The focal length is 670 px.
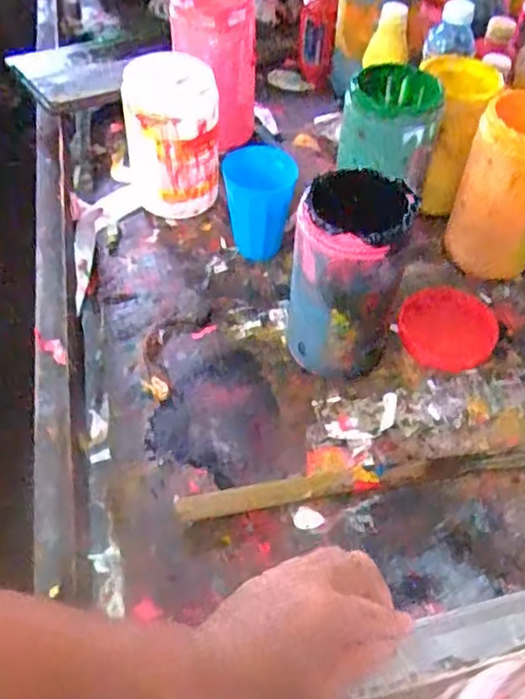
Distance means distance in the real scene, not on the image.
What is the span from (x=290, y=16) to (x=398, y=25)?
298 mm

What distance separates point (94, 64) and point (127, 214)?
0.278 metres

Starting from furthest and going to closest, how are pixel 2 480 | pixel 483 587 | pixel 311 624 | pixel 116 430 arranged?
pixel 2 480 > pixel 116 430 > pixel 483 587 > pixel 311 624

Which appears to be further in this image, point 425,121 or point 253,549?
point 425,121

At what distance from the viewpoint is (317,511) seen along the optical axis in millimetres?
525

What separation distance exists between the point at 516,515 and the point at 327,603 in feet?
0.723

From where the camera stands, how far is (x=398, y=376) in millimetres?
620

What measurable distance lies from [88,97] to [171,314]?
0.359 metres

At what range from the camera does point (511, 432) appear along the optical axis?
58.2 centimetres

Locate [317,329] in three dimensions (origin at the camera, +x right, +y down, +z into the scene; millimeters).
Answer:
(48, -17, 578)

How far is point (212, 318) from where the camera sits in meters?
0.664

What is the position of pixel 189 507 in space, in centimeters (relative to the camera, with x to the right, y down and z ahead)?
(-5.7, 12.3, 51.9)

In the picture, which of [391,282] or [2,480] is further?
[2,480]

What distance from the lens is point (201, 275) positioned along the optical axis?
0.704m

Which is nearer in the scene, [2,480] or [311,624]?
[311,624]

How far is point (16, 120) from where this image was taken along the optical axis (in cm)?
88.7

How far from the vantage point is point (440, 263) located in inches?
29.23

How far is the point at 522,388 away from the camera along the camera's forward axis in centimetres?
62.0

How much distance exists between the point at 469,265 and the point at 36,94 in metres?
0.552

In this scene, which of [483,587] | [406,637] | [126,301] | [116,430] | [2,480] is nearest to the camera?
[406,637]

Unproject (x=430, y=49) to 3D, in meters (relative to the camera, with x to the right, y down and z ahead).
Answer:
(0.191, -0.340, 0.760)

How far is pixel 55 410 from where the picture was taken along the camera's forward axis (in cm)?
59.0

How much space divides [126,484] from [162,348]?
0.470 feet
